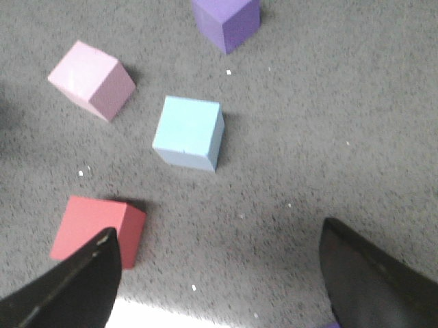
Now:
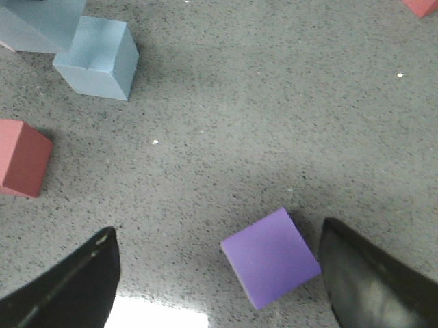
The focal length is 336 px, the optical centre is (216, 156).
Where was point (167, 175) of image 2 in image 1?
[256, 252]
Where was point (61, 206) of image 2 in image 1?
[154, 279]
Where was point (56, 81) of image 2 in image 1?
[147, 151]
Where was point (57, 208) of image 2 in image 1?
[150, 281]
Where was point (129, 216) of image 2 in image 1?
[220, 293]
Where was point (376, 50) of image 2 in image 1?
out of view
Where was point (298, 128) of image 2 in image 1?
[393, 205]
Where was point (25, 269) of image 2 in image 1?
out of view
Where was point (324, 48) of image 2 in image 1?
[418, 117]
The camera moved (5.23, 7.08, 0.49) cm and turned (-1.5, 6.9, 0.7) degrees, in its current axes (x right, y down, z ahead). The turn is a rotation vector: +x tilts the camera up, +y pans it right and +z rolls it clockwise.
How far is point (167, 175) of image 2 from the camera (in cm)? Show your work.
Same point in image 1: (256, 252)
Lens distortion: small
Without the rotation = (256, 252) rotated by (1.5, -6.9, -0.7) degrees = (216, 242)
Parallax in y = 242 - 175 = 67 px
Pixels from centre = 242 - 156 = 86 px
Depth = (focal length · move down - pixels from centre · move ahead) / parallax = (336 · 7.08 - 86 · 0.49) / 67 = (2378.88 - 42.14) / 67 = 2336.74 / 67 = 34.9 cm
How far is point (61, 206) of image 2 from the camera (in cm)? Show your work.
Same point in image 1: (154, 279)
Lens distortion: small
Without the rotation = (154, 279) rotated by (1.5, -6.9, -0.7) degrees = (113, 274)
Parallax in y = 274 - 206 = 68 px
Pixels from centre = 274 - 156 = 118 px
Depth = (focal length · move down - pixels from centre · move ahead) / parallax = (336 · 7.08 - 118 · 0.49) / 68 = (2378.88 - 57.82) / 68 = 2321.06 / 68 = 34.1 cm
